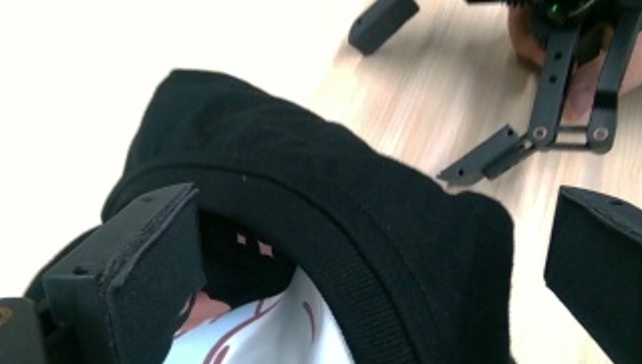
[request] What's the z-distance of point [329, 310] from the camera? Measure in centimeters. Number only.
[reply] 10.0
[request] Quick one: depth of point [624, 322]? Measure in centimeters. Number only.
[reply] 7.3
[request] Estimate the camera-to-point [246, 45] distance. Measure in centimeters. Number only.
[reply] 25.2
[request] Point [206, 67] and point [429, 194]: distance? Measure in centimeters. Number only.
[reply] 16.6
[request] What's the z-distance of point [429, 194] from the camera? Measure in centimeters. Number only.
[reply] 11.8
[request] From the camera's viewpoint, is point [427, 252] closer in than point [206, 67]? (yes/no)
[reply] Yes.
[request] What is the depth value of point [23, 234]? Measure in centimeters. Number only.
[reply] 18.6
